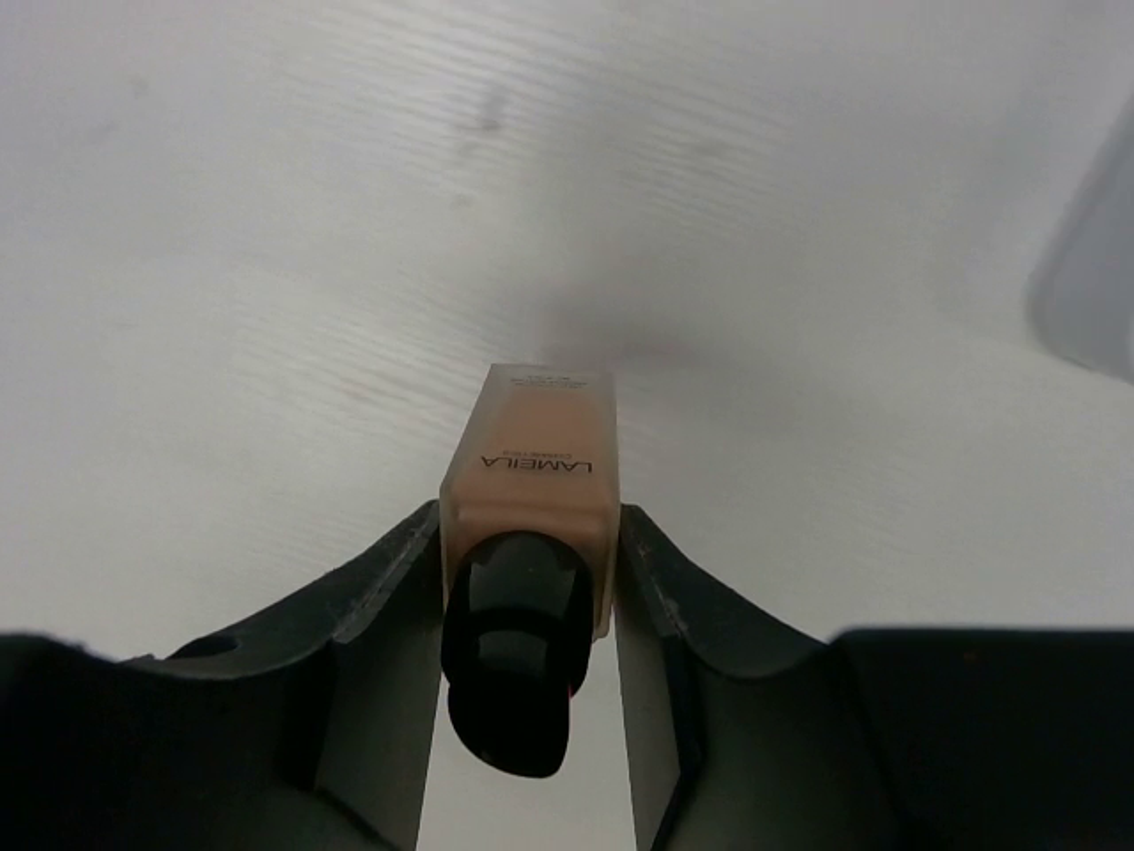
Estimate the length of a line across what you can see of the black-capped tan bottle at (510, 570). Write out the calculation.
Physical size ≈ 2.9 cm
Edge pixels: (445, 570), (612, 570)
Size in pixels = 612 − 445 = 167 px
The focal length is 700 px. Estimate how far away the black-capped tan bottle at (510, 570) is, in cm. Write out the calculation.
Depth = focal length × physical size ÷ size in pixels = 700 × 2.9 ÷ 167 = 12.2 cm
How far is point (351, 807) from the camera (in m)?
0.075
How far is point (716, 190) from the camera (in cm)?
18.9
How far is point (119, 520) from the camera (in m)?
0.234
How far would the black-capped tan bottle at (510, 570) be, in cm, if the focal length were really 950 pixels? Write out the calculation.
Depth = focal length × physical size ÷ size in pixels = 950 × 2.9 ÷ 167 = 16.5 cm
